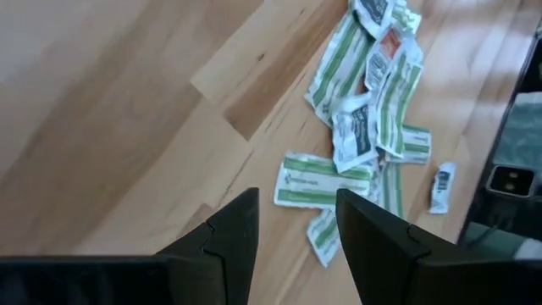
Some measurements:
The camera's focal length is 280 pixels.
> Going left to right through the image, is the white packet at pixel [443, 182] the first of the green-and-white strip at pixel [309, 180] and the white packet at pixel [443, 182] you would count?
No
> If the image were flipped so that up becomes down, which side of the white packet at pixel [443, 182] would the green-and-white strip be on, left or right?
Left
